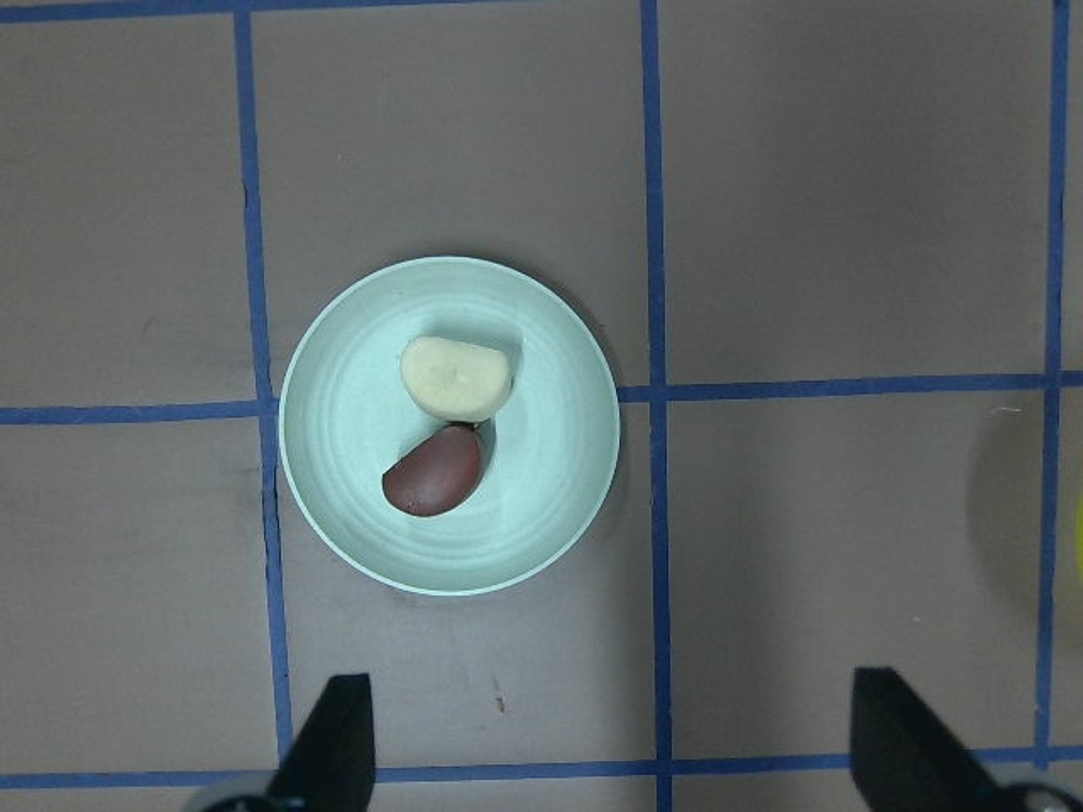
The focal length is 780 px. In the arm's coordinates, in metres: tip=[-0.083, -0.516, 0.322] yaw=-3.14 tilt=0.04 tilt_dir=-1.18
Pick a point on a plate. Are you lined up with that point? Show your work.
Plate: pixel (351, 422)
Going straight down, the gripper lands at: (574, 465)
Gap right in the picture ≈ -0.137 m
Gap up in the picture ≈ 0.026 m
Picture right, in the arm's axes = (cos(yaw), sin(yaw)) = (cos(-3.14), sin(-3.14)) = (-1.000, -0.002)
Picture up, in the arm's axes = (-sin(yaw), cos(yaw)) = (0.002, -1.000)
Move = gap right * picture right + gap up * picture up = -0.137 * (-1.000, -0.002) + 0.026 * (0.002, -1.000) = (0.137, -0.026) m
New position = tip + move = (-0.083, -0.516) + (0.137, -0.026) = (0.054, -0.542) m
Distance to move = sqrt(0.137^2 + (-0.026)^2) = 0.139 m
Lined up (within 0.02 m)? 0.139 >= 0.02, so no
